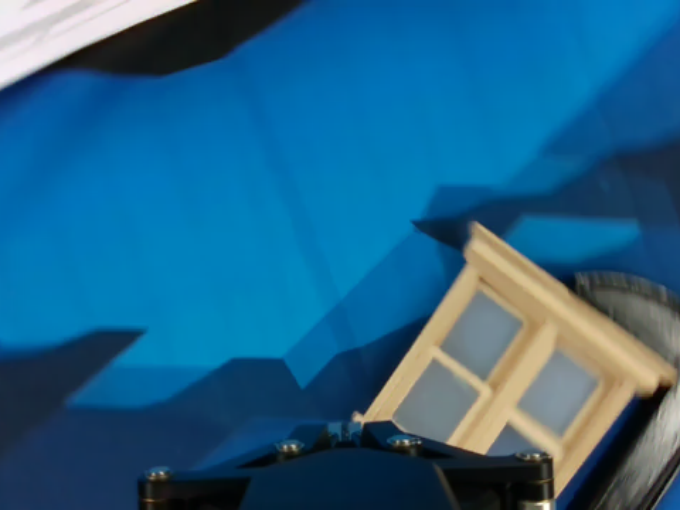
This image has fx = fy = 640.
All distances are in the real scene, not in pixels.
Straight-line distance, the point at 558,412 to the point at 255,75? Round it. Don't use digits. Twenty-nine centimetres.
what depth is the point at 558,412 at
Round it. Don't use digits. Forty-two centimetres.
please estimate depth for the point at 570,269
Round it. Don't use digits. Forty-two centimetres.
What's the distance to the point at 454,24 from the camera position? Round it. Don't use digits. Forty-two centimetres.
In this picture, how far from the camera is the point at 546,48? Round it. Don't use digits. Forty-two centimetres.
Depth to the point at 318,157, please. Round it. Don't use digits. Forty-one centimetres.
How far does the point at 646,397 lie from the point of view of this shot? Round it. Don't use digits. Forty-two centimetres.
